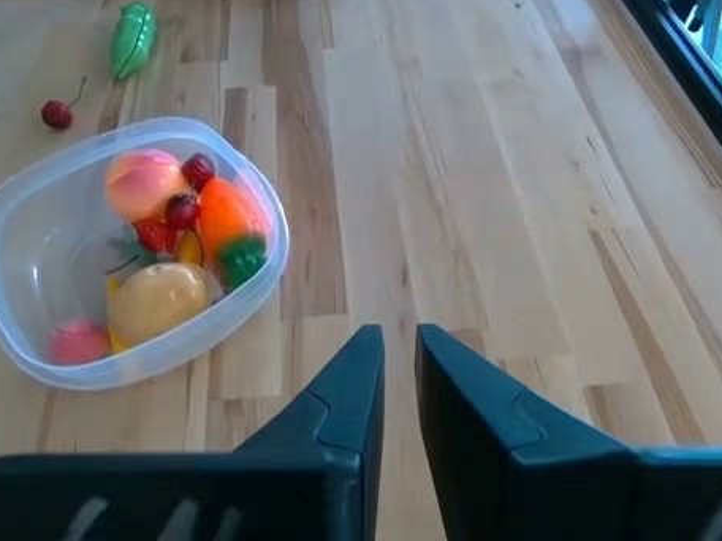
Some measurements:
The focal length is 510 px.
Prompt: Is it a mistake to try to cover the tan ball at <162, 296> with a cloth cut exactly to the outline of the tupperware at <46, 226>?
Response: no

Prompt: If the tan ball at <162, 296> were moved to the other side of the tupperware at <46, 226>, which way would it travel in the picture, left or right?
Response: left

Prompt: Would nudging the tupperware at <46, 226> rightward in the camera's view give it more room from the tan ball at <162, 296>?
Response: no

Prompt: From one position equally far from both, which of the tan ball at <162, 296> or the tupperware at <46, 226> would still fit entirely in the frame at a tighter zoom?
Response: the tan ball

Prompt: If a horizontal line sweeps up the photo from its bottom edge, which would it touch first, the tan ball at <162, 296> or the peach-pink fruit at <144, 182>?
Response: the tan ball

Prompt: To slide the peach-pink fruit at <144, 182> to the nearest side edge of the photo, which way should it move, left or right?
Response: left

